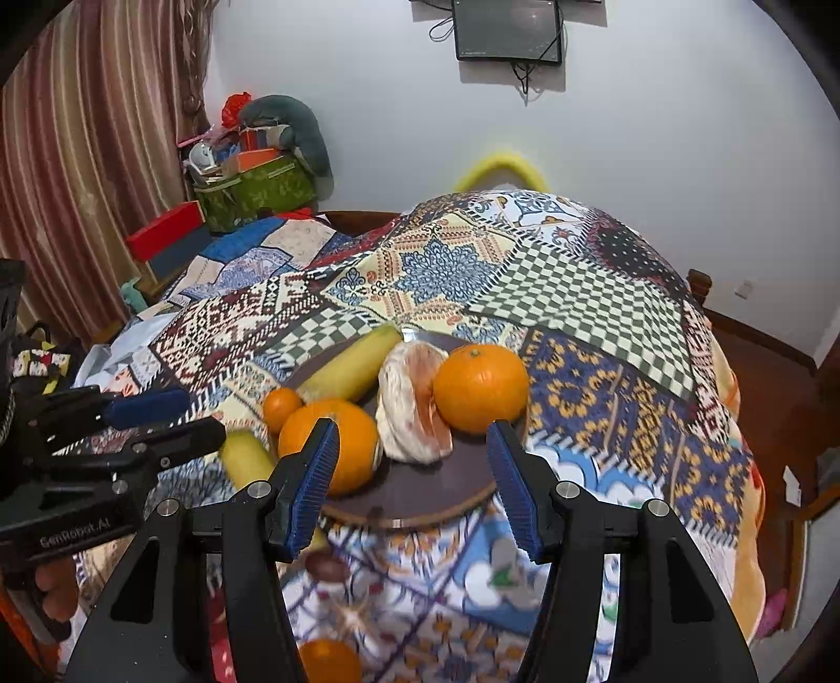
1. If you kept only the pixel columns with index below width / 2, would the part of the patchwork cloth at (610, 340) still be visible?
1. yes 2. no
2
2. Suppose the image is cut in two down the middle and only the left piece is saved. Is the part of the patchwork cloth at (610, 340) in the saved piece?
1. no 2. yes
1
